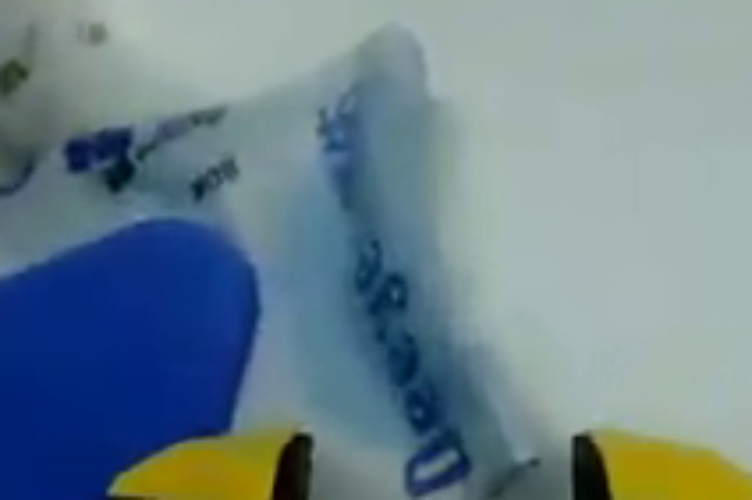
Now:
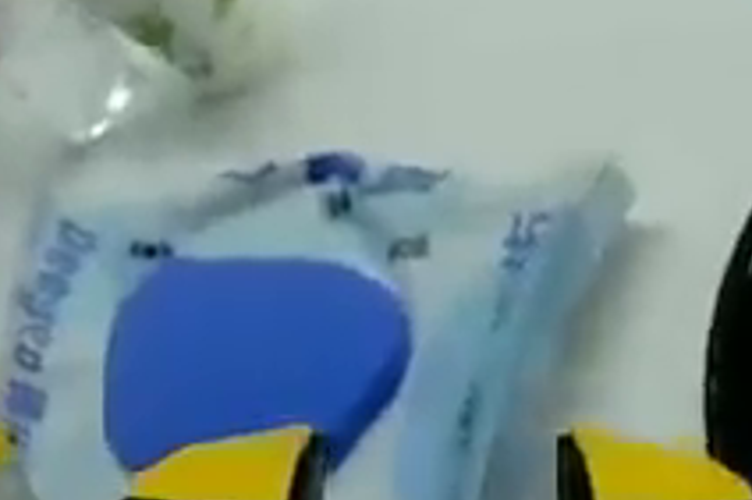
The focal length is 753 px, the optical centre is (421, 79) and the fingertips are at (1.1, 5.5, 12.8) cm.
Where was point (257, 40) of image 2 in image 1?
[54, 117]
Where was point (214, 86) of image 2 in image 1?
[5, 140]
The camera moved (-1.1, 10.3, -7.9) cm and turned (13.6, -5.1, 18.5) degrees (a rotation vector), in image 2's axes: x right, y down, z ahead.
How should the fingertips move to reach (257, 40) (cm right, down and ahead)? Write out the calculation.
Match in image 1: (54, 117)
Lens distortion: large, but it mostly cancels out here
Corrected for the turn = (54, 117) rotated by (-13.6, 5.1, -18.5) degrees = (174, 403)
Parallax in y = 403 - 40 = 363 px
Pixels from centre = 403 - 79 = 324 px
Depth = (focal length * move down - pixels from centre * move ahead) / parallax = (753 * 10.3 - 324 * (-7.9)) / 363 = (7755.9 - (-2559.6)) / 363 = 10315.5 / 363 = 28.4 cm
Right of the camera = (x - centre x) * depth / focal length = (257 - 421) * 28.4 / 753 = -6.2 cm
Down from the camera = (y - centre y) * depth / focal length = (40 - 79) * 28.4 / 753 = -1.5 cm
Offset = (right, down, depth) - fingertips = (-6.2, -1.5, 28.4) - (1.1, 5.5, 12.8) = (-7.3, -7.0, 15.6) cm
Between the fingers? no
